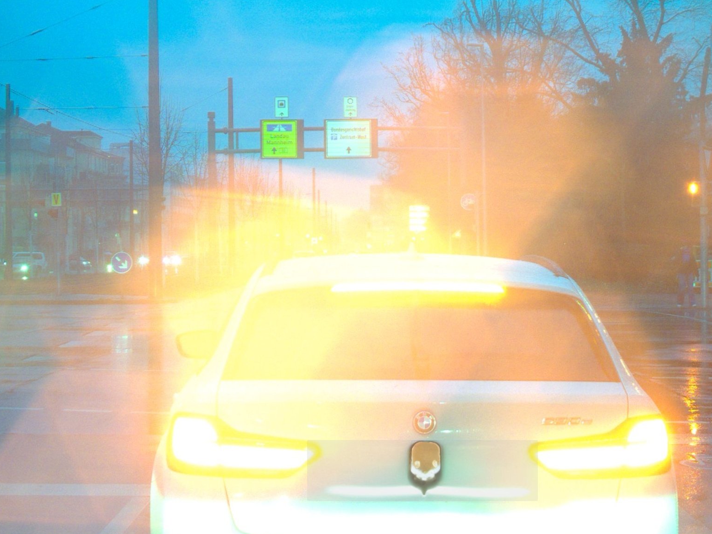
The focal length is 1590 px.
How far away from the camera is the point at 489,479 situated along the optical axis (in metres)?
4.86

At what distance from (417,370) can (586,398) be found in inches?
21.0

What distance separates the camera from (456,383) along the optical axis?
493cm

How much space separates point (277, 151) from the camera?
69105 mm

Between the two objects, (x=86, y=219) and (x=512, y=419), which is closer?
(x=512, y=419)

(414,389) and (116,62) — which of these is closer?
(414,389)

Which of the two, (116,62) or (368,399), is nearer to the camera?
(368,399)

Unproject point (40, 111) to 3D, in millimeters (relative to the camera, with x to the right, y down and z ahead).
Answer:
(-8788, -4306, 44347)

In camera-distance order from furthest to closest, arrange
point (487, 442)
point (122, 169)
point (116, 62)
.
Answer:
point (116, 62) → point (122, 169) → point (487, 442)

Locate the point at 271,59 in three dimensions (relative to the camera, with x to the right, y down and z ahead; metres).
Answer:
(-3.65, -8.92, 68.95)

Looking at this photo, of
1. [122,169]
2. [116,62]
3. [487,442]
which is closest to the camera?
[487,442]

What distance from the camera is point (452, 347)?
16.0 feet

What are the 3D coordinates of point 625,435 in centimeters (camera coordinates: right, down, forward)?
(83, 51, 486)

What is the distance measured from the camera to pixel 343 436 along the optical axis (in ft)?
16.0

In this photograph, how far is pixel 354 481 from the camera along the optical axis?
4.84 m

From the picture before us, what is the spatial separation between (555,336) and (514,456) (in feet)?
1.28

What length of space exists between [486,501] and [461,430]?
0.74 feet

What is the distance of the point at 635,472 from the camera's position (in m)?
4.88

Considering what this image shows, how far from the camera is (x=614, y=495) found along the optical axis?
4875mm

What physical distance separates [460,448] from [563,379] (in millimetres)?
381

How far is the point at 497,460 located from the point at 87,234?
4066 centimetres

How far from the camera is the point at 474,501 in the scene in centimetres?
483

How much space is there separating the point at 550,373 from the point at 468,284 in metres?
0.43
